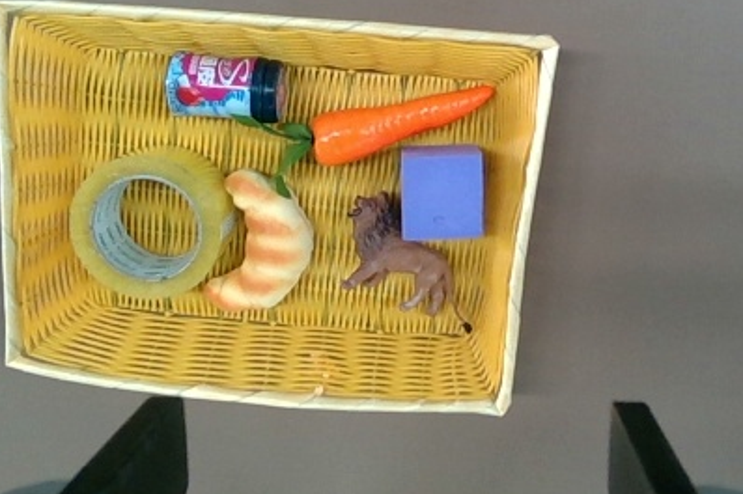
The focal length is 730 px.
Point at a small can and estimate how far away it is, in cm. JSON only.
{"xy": [206, 86], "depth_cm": 51.6}
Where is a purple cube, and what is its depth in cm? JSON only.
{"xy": [441, 176], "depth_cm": 52.5}
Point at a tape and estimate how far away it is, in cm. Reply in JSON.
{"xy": [109, 254], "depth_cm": 54.3}
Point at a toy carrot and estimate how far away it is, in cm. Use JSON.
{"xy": [342, 135], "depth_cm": 54.1}
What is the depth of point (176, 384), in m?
0.552
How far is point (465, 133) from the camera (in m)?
0.575
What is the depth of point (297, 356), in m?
0.582
